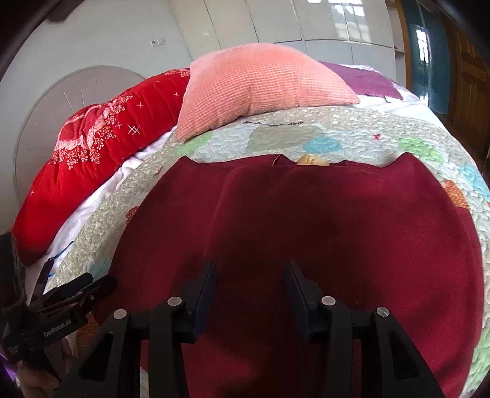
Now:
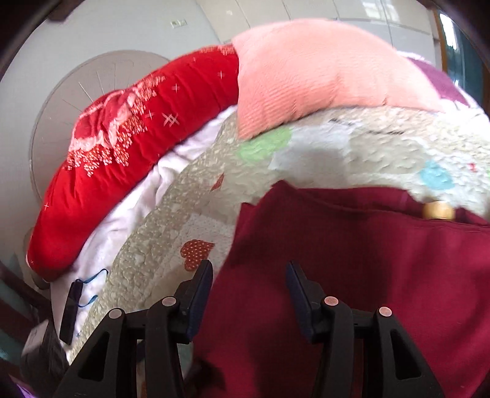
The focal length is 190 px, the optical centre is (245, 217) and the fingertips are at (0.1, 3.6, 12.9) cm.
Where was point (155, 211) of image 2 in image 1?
[114, 193]
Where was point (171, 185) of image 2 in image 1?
[128, 177]
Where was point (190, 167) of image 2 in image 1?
[143, 165]
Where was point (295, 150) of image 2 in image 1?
[210, 144]
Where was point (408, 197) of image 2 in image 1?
[283, 158]
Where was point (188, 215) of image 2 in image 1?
[135, 193]
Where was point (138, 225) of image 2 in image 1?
[101, 204]
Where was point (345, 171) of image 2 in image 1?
[241, 153]
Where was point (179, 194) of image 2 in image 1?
[132, 182]
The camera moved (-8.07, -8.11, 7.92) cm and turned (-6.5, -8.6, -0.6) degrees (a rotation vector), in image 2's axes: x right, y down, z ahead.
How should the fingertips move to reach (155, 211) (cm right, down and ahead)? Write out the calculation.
Match in image 1: (114, 193)
Lens distortion: too large to triangulate
Depth ≈ 27.8 cm
Right of the camera ≈ -14.4 cm
Down from the camera ≈ -1.0 cm
Offset = (right, down, depth) − fingertips = (-14.4, -1.0, 27.8) − (0.1, 3.6, 12.9) = (-14.5, -4.6, 14.9) cm
Between the fingers? no
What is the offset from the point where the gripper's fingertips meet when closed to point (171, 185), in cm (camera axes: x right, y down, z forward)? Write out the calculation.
Match in image 1: (128, 177)
Lens distortion: too large to triangulate
Depth ≈ 30.4 cm
Right of the camera ≈ -12.7 cm
Down from the camera ≈ -5.5 cm
Offset = (right, down, depth) − fingertips = (-12.7, -5.5, 30.4) − (0.1, 3.6, 12.9) = (-12.8, -9.1, 17.5) cm
Between the fingers? no
